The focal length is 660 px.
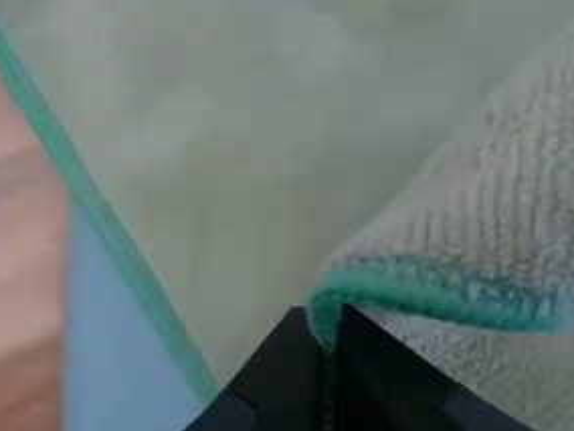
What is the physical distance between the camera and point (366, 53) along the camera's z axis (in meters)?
0.20

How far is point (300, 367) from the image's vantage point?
0.264ft

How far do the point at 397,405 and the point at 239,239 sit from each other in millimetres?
123

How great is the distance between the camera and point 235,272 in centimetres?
18.9

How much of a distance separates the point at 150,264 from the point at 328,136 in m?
0.06

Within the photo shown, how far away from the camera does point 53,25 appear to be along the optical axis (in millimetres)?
188

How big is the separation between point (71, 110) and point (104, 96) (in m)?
0.01

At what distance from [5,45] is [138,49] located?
39 millimetres

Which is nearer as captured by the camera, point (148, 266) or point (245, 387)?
point (245, 387)

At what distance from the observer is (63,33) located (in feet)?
0.62

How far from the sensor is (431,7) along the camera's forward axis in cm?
19.7

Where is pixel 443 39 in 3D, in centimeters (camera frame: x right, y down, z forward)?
(4.6, -5.2, 19.7)

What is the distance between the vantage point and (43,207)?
7.30 inches

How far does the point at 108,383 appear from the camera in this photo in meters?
0.18

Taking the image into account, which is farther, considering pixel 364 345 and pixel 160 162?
pixel 160 162

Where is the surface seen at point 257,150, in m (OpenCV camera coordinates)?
(-0.009, -0.019, 0.191)

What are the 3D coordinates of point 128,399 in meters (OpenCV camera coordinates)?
(-0.046, 0.053, 0.185)

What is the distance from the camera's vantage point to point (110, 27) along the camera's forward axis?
0.620 ft

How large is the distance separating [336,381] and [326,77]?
122 millimetres

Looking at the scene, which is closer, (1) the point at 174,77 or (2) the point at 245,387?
(2) the point at 245,387
